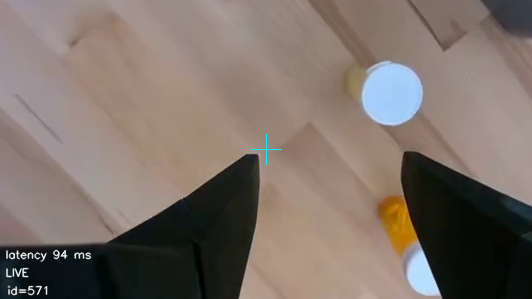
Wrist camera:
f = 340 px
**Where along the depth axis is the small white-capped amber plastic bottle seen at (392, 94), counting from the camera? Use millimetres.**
142

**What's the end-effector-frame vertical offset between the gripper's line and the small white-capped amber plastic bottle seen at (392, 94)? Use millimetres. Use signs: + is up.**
13

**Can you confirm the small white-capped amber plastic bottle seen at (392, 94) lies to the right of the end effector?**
yes

